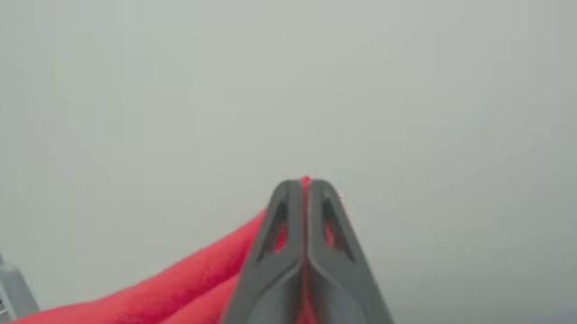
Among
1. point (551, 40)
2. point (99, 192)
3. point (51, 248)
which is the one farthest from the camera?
point (51, 248)

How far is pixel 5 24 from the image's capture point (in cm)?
60.8

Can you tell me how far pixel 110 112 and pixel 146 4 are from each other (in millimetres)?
163

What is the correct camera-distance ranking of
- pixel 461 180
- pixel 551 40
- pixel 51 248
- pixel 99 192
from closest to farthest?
pixel 551 40 < pixel 461 180 < pixel 99 192 < pixel 51 248

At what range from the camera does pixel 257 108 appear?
1.853ft

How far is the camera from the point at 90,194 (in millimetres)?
696

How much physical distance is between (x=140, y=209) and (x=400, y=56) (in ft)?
1.44

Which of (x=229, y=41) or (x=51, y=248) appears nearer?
(x=229, y=41)

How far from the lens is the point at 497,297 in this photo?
590mm

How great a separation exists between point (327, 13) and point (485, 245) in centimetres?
35.4

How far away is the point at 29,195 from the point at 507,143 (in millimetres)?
710

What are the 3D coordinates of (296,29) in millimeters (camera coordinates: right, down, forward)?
(10, -153, 513)

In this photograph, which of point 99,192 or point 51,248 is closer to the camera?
point 99,192

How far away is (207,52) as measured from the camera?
0.55 metres

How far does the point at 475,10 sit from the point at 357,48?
0.430 feet

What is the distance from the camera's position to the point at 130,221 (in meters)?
0.70

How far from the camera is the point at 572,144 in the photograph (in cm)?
48.5

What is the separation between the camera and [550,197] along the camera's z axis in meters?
0.52

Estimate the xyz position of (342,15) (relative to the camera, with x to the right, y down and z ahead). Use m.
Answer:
(0.060, -0.163, 0.493)

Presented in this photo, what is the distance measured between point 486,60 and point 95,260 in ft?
2.18

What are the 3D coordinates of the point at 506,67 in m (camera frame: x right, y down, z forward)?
(0.238, -0.103, 0.471)

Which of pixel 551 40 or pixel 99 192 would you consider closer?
pixel 551 40

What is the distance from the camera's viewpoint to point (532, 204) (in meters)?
0.53
